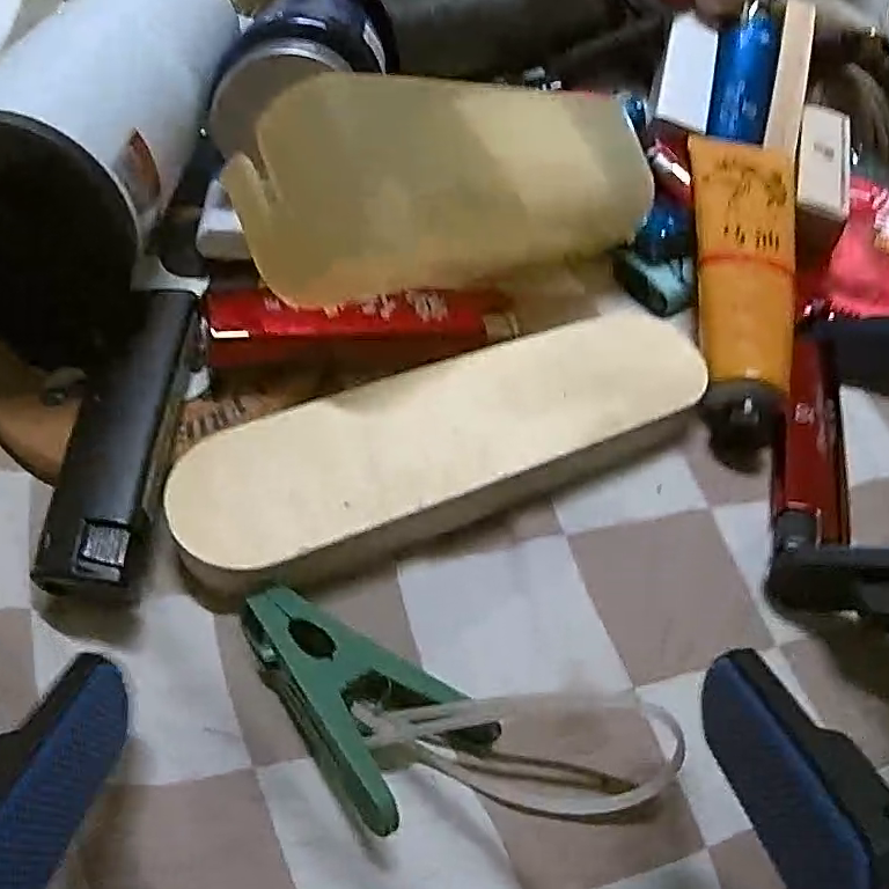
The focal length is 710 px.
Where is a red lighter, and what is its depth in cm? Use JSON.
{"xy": [813, 440], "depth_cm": 15.6}
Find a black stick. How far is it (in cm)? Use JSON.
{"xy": [123, 453], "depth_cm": 13.4}
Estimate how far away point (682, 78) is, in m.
0.20
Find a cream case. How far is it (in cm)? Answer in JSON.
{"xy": [430, 440], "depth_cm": 14.7}
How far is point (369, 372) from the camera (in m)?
0.17
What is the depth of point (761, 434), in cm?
16.1
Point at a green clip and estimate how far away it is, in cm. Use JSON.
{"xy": [327, 693], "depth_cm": 11.9}
